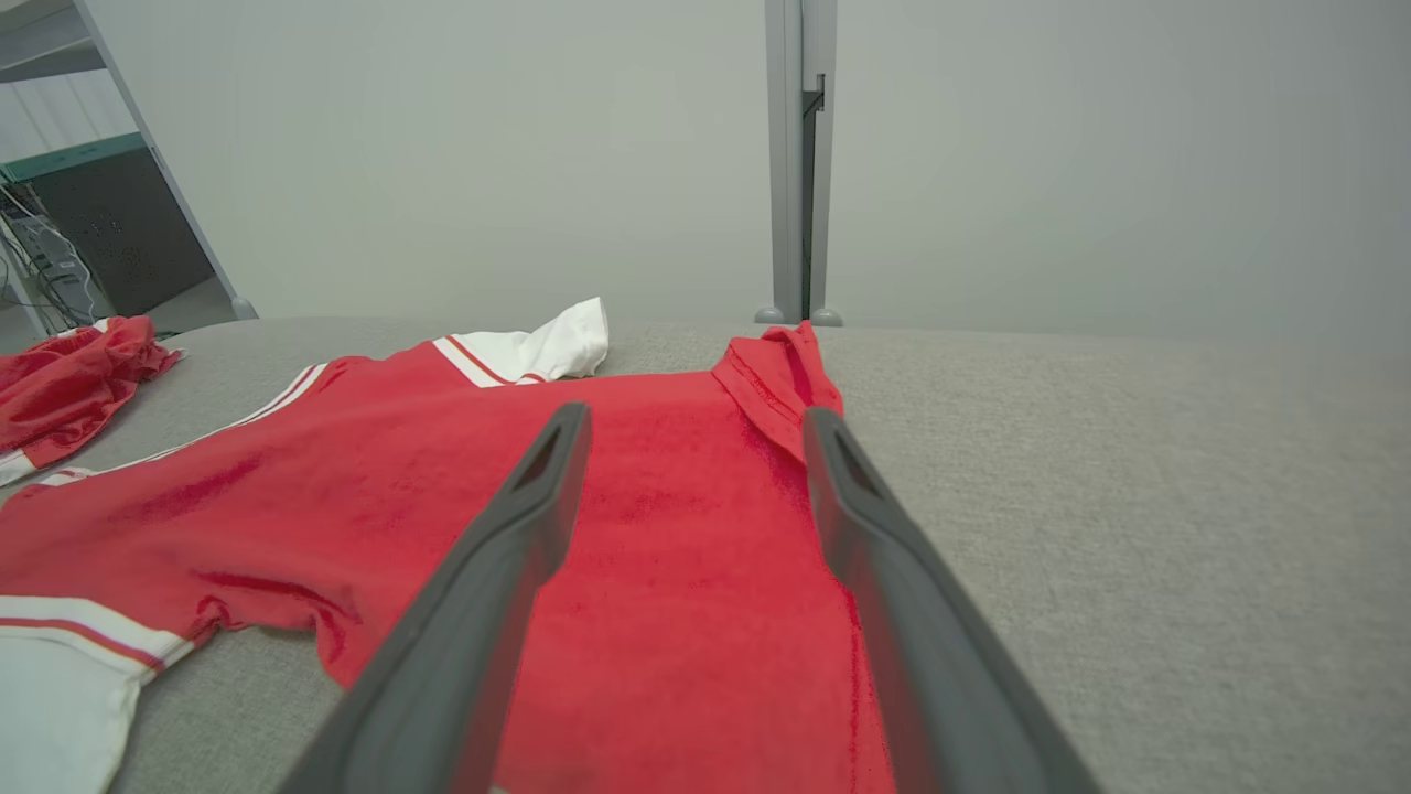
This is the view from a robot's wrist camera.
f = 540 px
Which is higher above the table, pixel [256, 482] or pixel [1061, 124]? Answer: The one that's higher is pixel [1061, 124].
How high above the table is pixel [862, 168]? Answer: Measured up from the table, pixel [862, 168] is at 42 mm.
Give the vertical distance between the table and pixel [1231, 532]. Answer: Measured up from the table, pixel [1231, 532] is at 0 mm.
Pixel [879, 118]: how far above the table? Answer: Pixel [879, 118] is 89 mm above the table.
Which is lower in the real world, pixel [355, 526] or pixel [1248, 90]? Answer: Of pixel [355, 526] and pixel [1248, 90], pixel [355, 526] is lower.
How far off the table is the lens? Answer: The lens's height over the table is 170 mm.
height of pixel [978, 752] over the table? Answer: Measured up from the table, pixel [978, 752] is at 107 mm.
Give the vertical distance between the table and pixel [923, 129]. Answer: Pixel [923, 129] is 77 mm above the table.
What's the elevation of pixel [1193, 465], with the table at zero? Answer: Relative to the table, the height of pixel [1193, 465] is 0 mm.
